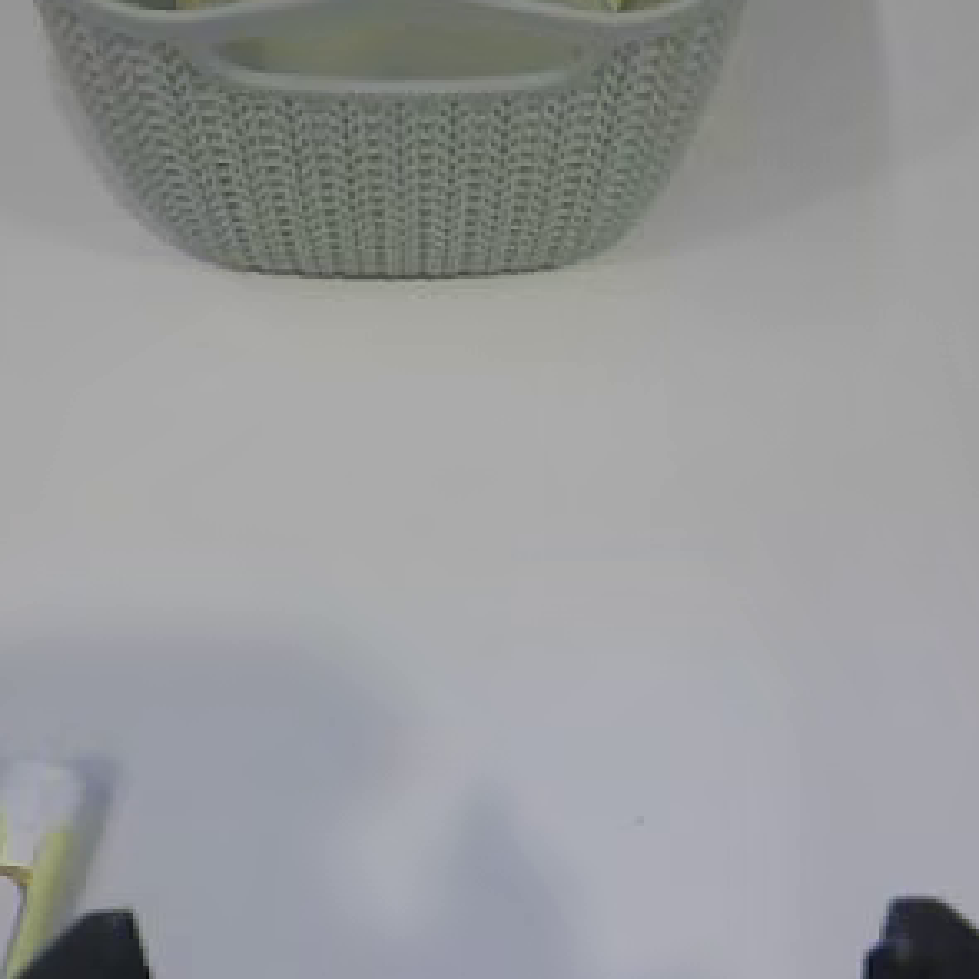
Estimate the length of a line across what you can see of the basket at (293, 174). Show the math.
Actual size ≈ 13.1 cm
Opposite edges: (68, 77), (715, 77)
Apparent size = 715 - 68 = 647 px
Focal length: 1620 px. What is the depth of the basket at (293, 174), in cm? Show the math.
Depth = focal length * actual size / apparent size = 1620 * 13.1 / 647 = 32.8 cm
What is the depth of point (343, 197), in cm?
34.7
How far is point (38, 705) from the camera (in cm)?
33.4
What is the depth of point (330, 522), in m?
0.357
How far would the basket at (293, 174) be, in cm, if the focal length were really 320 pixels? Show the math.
Depth = focal length * actual size / apparent size = 320 * 13.1 / 647 = 6.5 cm
